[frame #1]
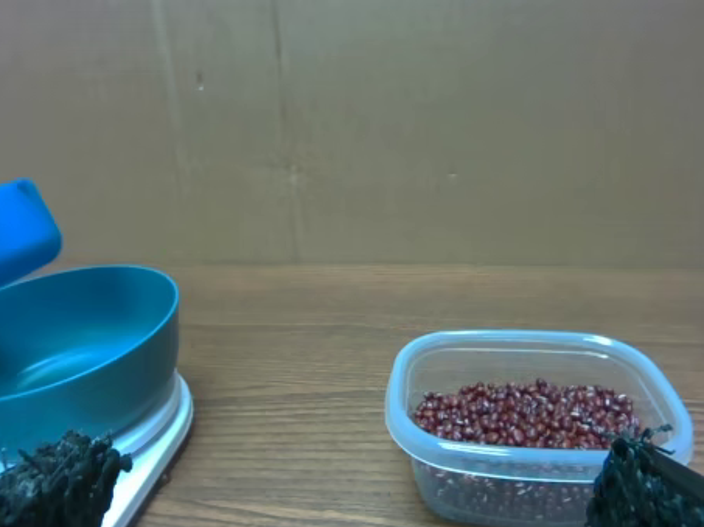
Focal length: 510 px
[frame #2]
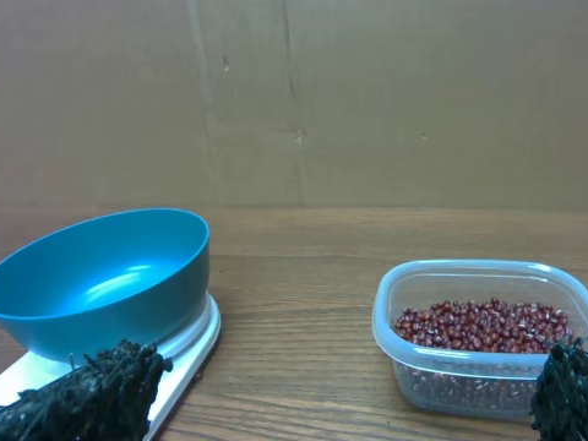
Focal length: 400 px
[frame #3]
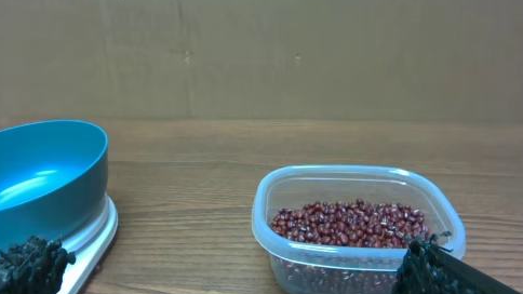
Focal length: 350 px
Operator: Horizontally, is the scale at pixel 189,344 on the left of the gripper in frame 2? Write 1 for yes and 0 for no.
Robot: 1
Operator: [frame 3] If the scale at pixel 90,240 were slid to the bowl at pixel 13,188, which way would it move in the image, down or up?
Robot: up
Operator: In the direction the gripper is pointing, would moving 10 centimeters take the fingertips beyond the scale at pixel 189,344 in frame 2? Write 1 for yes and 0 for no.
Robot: 0
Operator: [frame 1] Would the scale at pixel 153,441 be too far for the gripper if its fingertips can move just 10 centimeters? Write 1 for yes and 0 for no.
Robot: 1
